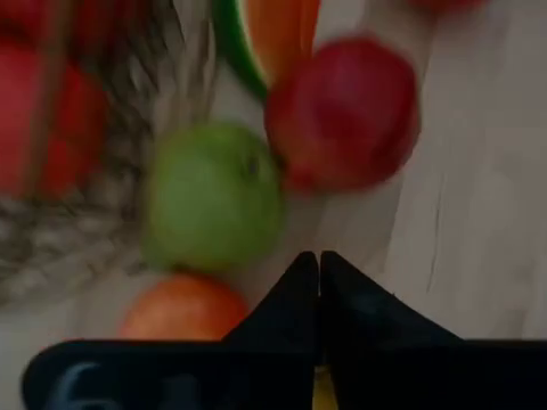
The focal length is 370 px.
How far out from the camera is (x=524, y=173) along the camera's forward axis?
233 mm

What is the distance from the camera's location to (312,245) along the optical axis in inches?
9.19

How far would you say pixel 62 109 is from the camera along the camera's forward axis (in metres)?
0.17

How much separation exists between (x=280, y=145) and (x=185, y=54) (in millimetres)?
100

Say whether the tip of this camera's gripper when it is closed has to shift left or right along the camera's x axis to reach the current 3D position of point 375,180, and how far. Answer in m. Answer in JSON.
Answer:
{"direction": "right", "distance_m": 0.039}

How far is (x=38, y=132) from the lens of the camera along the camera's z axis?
0.551ft

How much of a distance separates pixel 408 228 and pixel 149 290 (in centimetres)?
15.7

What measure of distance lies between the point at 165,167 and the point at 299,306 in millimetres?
123

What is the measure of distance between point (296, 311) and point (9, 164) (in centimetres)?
16.3

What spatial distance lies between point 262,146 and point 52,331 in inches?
6.93

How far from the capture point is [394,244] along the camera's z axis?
23.2 cm

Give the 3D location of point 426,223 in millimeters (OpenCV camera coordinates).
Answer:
(98, 12, 232)

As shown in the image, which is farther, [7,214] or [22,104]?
[7,214]

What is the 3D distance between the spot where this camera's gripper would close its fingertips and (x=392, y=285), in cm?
13.9

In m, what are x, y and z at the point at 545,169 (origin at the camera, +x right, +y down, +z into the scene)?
(0.178, -0.023, 0.233)

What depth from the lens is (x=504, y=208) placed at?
0.23 meters

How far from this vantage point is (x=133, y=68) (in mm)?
232

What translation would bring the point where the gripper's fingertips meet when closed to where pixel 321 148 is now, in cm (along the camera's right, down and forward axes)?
(0.9, -4.7, 6.9)

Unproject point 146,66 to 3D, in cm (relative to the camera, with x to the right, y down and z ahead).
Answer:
(-7.9, -8.7, 23.3)

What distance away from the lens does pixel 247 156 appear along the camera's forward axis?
0.18 meters

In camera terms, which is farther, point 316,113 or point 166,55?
point 166,55

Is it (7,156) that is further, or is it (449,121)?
(449,121)

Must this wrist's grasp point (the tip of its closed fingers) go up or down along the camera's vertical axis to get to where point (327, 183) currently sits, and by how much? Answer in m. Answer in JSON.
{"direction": "up", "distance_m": 0.031}

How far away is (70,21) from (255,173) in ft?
0.38

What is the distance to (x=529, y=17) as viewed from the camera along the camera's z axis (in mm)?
241
